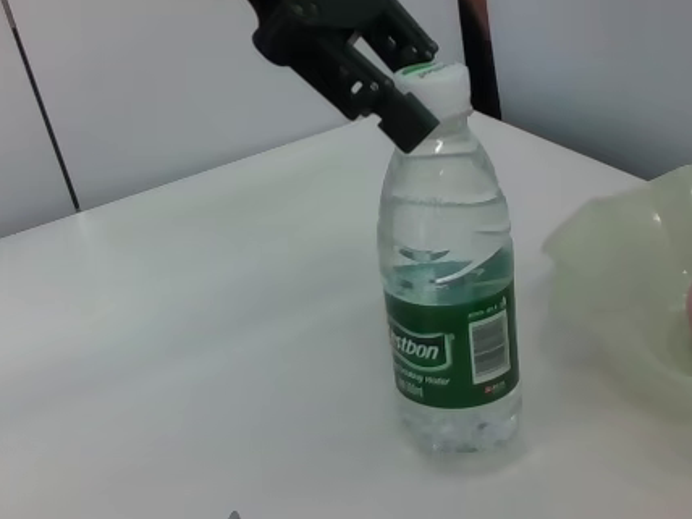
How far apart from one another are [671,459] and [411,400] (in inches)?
4.69

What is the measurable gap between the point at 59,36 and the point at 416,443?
0.505m

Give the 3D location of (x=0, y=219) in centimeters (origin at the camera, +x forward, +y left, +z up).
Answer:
(84.9, 30.3, 3.5)

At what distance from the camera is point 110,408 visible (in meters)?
0.570

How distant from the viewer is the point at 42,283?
74.2 cm

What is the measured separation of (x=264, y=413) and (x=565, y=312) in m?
0.170

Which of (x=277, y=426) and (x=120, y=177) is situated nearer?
(x=277, y=426)

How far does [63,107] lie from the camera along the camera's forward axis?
837 millimetres

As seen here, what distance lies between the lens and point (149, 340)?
25.02 inches

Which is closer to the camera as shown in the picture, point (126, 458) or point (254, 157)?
point (126, 458)

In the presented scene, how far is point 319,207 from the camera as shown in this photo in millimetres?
775

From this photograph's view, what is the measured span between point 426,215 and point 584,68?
427 mm

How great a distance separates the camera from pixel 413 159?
0.427 metres

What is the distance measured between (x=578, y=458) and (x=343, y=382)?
0.143 m

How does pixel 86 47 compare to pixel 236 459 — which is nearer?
pixel 236 459

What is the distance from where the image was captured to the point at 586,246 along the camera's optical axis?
1.785 feet

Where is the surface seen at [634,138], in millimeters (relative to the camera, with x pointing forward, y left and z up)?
(772, -222, 93)

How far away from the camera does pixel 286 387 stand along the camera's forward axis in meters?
0.557

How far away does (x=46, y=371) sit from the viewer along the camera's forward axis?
623 mm

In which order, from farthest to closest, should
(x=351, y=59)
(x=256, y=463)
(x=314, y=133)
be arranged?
(x=314, y=133) → (x=256, y=463) → (x=351, y=59)

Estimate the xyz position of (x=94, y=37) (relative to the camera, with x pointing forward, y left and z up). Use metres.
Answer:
(0.825, 0.212, 0.187)

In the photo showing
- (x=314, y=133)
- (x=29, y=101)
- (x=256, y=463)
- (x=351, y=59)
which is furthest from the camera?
(x=314, y=133)

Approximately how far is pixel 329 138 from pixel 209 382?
38.9 cm
